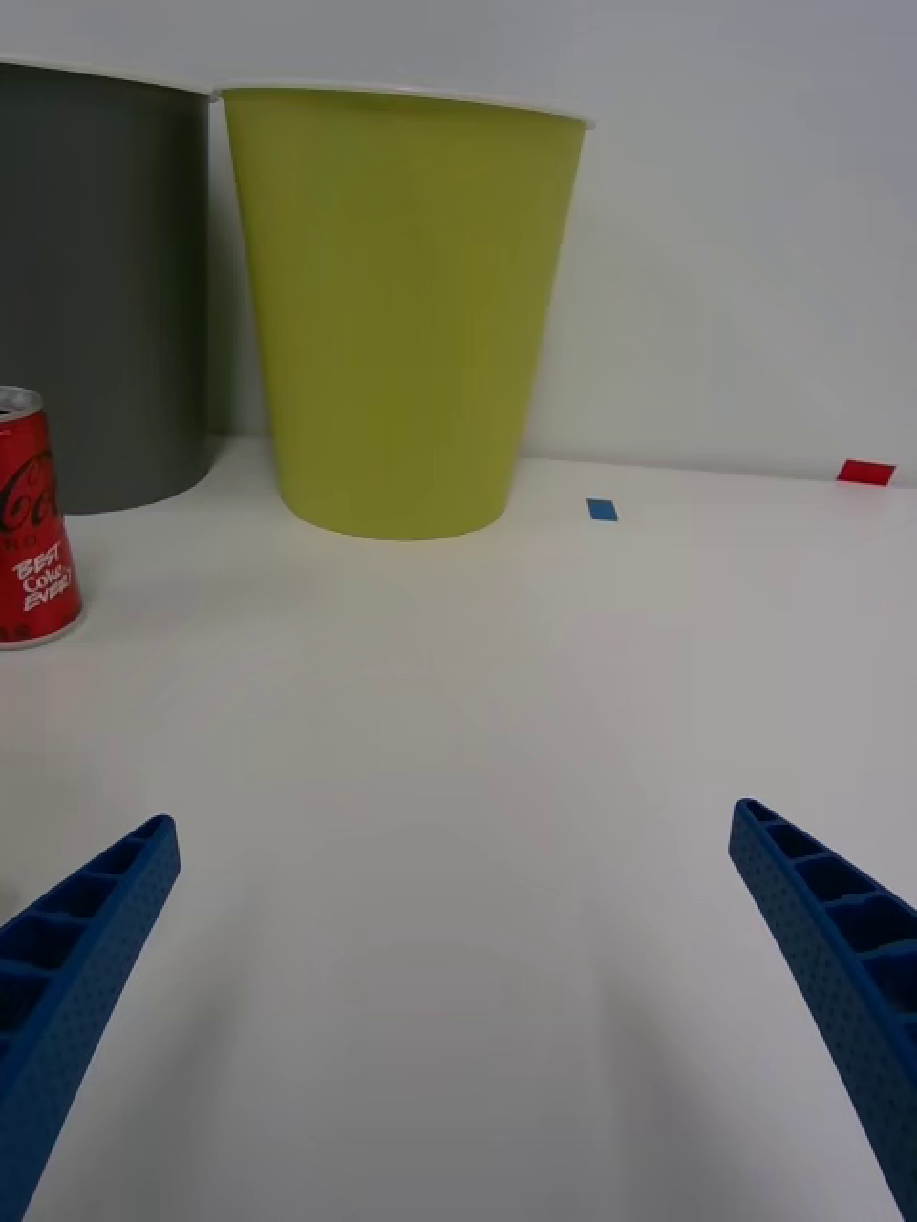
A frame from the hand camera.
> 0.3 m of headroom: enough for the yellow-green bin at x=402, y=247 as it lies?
yep
